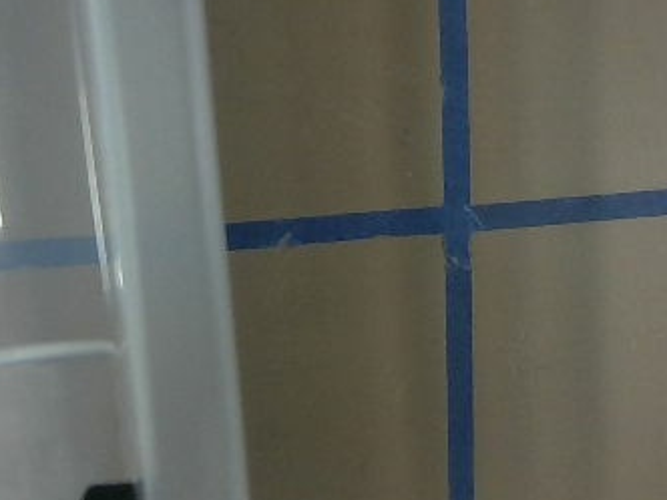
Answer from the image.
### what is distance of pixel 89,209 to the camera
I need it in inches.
Pixel 89,209 sits about 12.5 in away.

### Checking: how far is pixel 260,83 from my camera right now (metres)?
Maybe 0.313 m.

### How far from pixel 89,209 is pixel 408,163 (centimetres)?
11.1 cm or so.

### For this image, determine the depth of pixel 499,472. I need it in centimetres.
36.9 cm, roughly.

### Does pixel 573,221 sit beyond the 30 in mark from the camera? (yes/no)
No

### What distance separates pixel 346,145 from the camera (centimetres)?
It's 32.3 cm away.

